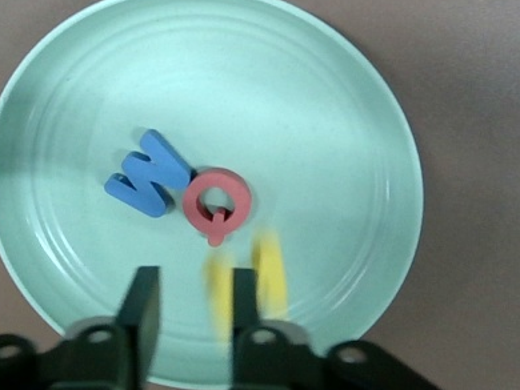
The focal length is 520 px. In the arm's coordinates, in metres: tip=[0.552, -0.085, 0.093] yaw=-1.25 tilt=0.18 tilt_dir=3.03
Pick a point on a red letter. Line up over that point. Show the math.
Red letter: pixel (219, 205)
Going straight down, the gripper lands at: (219, 197)
Offset right in the image ≈ 0.000 m
Offset up in the image ≈ -0.004 m
Image right, in the arm's axes = (cos(yaw), sin(yaw)) = (cos(-1.25), sin(-1.25)) = (0.315, -0.949)
Image up, in the arm's axes = (-sin(yaw), cos(yaw)) = (0.949, 0.315)
Move = offset right · image right + offset up · image up = 0.000 · (0.315, -0.949) + (-0.004) · (0.949, 0.315) = (-0.004, -0.001) m
New position = tip + move = (0.552, -0.085) + (-0.004, -0.001) = (0.548, -0.086) m
Distance to move = √((-0.004)² + (-0.001)²) = 0.004 m
Already lined up (within 0.02 m)? 0.004 < 0.02, so yes
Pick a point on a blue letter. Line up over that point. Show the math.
Blue letter: pixel (147, 177)
Going straight down, the gripper lands at: (219, 197)
Offset right in the image ≈ -0.035 m
Offset up in the image ≈ 0.013 m
Image right, in the arm's axes = (cos(yaw), sin(yaw)) = (cos(-1.25), sin(-1.25)) = (0.315, -0.949)
Image up, in the arm's axes = (-sin(yaw), cos(yaw)) = (0.949, 0.315)
Move = offset right · image right + offset up · image up = -0.035 · (0.315, -0.949) + 0.013 · (0.949, 0.315) = (0.001, 0.037) m
New position = tip + move = (0.552, -0.085) + (0.001, 0.037) = (0.553, -0.048) m
Distance to move = √(0.001² + 0.037²) = 0.037 m
Already lined up (within 0.02 m)? 0.037 ≥ 0.02, so no
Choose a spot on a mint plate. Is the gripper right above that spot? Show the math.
Mint plate: pixel (330, 101)
Going straight down, the gripper lands at: (219, 197)
Offset right in the image ≈ 0.052 m
Offset up in the image ≈ 0.049 m
Image right, in the arm's axes = (cos(yaw), sin(yaw)) = (cos(-1.25), sin(-1.25)) = (0.315, -0.949)
Image up, in the arm's axes = (-sin(yaw), cos(yaw)) = (0.949, 0.315)
Move = offset right · image right + offset up · image up = 0.052 · (0.315, -0.949) + 0.049 · (0.949, 0.315) = (0.063, -0.034) m
New position = tip + move = (0.552, -0.085) + (0.063, -0.034) = (0.615, -0.119) m
Distance to move = √(0.063² + (-0.034)²) = 0.072 m
Lined up (within 0.02 m)? 0.072 ≥ 0.02, so no
